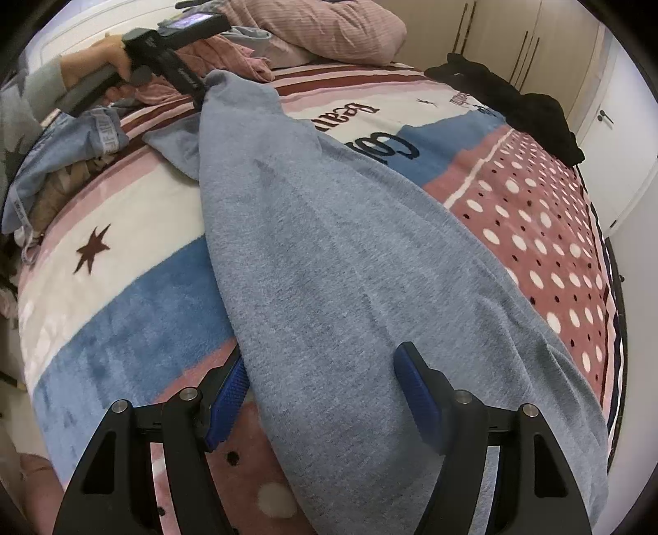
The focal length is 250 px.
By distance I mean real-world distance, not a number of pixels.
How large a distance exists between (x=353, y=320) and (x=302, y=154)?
0.153 meters

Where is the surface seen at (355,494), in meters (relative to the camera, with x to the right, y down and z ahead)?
(0.014, 0.091, 0.078)

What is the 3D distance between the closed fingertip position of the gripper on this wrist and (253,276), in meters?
0.053

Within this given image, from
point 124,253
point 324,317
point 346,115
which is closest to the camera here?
point 324,317

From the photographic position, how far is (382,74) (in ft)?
1.789

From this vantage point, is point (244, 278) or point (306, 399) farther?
point (244, 278)

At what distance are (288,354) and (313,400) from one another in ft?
0.076

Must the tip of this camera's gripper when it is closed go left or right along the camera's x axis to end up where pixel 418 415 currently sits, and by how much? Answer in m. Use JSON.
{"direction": "right", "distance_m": 0.034}

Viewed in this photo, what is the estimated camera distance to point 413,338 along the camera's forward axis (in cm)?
12.2

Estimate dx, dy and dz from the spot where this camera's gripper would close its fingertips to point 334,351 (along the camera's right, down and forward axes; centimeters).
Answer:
(0.4, -0.4, -1.8)

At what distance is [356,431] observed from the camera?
9.3 centimetres

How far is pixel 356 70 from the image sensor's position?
0.536 metres

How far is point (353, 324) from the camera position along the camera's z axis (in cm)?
11.9

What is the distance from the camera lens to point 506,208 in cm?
21.9

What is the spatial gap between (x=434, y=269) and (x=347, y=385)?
0.090 metres

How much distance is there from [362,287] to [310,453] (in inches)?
3.33

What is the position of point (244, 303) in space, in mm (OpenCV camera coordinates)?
(-38, 11, 120)

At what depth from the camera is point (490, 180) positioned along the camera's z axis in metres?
0.239

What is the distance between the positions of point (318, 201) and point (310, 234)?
33 millimetres

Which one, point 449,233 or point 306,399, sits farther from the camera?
point 449,233

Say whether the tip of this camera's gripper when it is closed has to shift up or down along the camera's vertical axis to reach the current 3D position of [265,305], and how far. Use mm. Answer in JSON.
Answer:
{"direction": "up", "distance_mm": 24}

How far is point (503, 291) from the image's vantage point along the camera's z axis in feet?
0.449

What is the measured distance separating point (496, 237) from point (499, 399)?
146mm

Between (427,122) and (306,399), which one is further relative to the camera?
(427,122)

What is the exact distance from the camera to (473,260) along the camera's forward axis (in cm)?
15.2

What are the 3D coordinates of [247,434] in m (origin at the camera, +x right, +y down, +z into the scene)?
(-0.036, 0.073, 0.100)

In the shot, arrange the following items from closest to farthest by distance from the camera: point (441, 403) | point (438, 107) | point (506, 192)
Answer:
point (441, 403), point (506, 192), point (438, 107)
